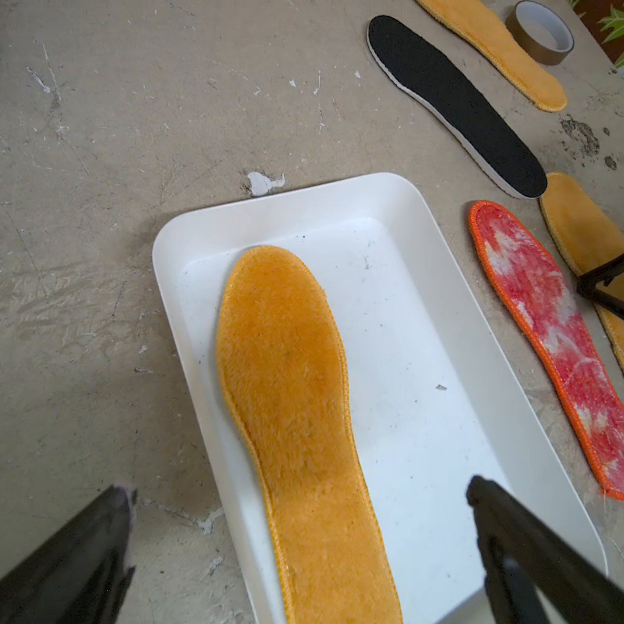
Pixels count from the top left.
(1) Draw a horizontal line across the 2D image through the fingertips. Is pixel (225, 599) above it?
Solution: no
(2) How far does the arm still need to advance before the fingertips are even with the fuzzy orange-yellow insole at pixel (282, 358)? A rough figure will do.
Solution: 117 mm
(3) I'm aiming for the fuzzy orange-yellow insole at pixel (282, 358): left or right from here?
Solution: left
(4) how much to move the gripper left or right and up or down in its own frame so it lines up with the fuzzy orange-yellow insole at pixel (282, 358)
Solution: 16 mm to the left, then 37 mm down
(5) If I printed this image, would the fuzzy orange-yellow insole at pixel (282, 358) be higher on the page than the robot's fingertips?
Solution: yes
